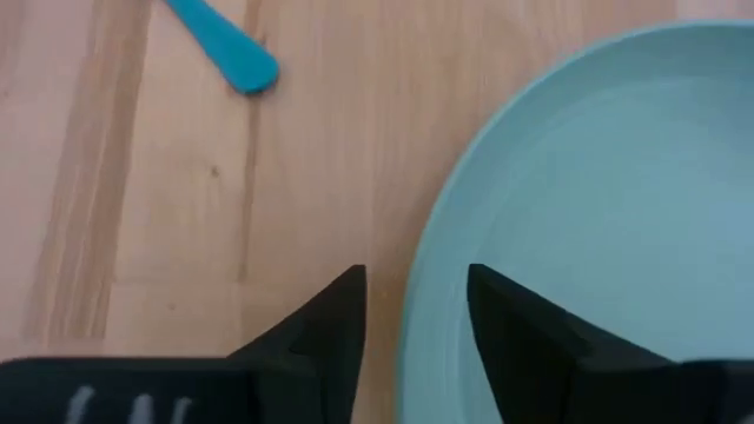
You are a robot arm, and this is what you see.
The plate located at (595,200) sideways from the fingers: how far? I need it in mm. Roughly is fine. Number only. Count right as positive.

+72

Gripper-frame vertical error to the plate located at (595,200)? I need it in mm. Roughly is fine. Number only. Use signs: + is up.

+9

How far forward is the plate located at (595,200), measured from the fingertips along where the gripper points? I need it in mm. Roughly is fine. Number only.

42

